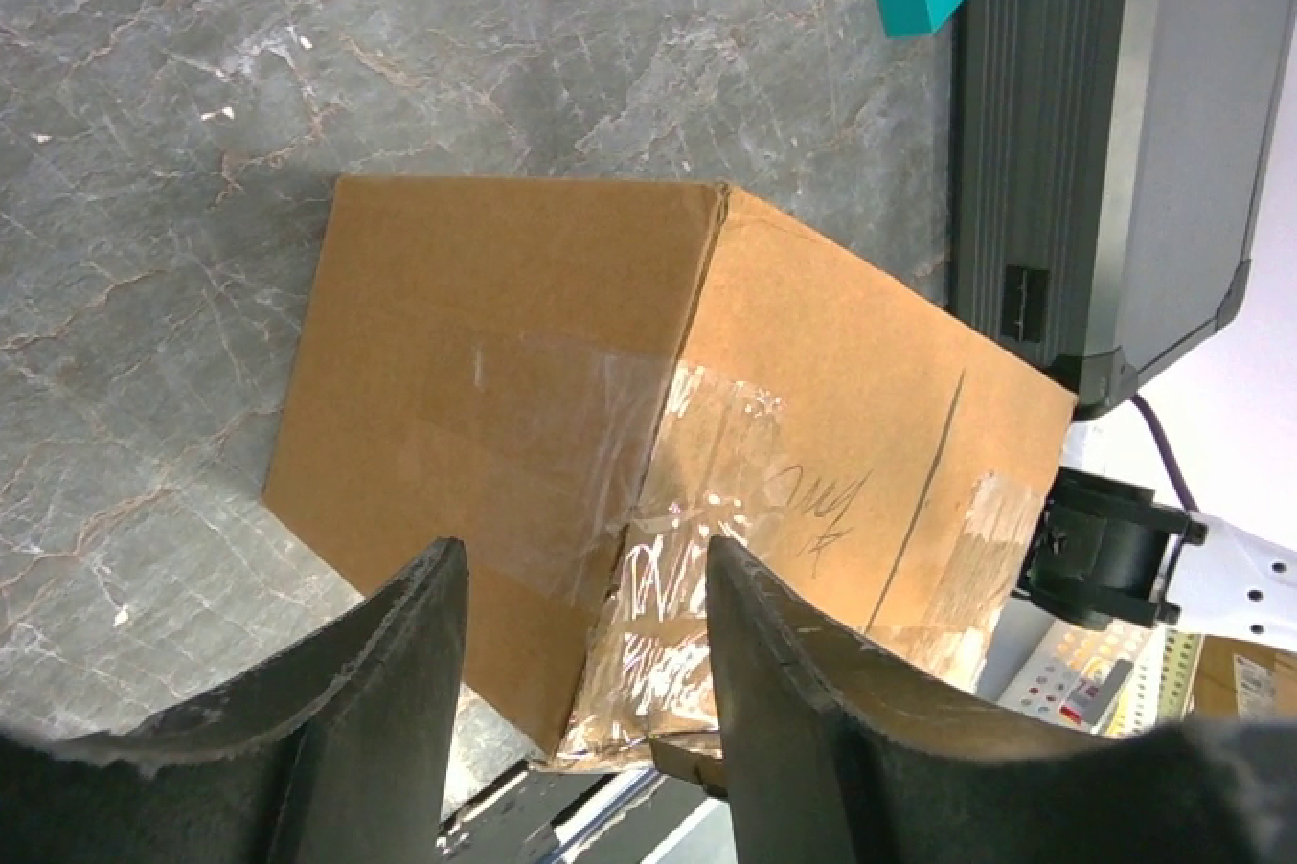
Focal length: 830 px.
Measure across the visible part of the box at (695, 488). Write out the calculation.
Actual size ~ 23.6 cm
Edge pixels: (288, 391), (1019, 565)
Size in the image = sqrt((1019 - 288)**2 + (565 - 391)**2) = 751 px
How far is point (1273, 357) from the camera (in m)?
0.656
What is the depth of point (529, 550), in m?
0.165
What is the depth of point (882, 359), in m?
0.183
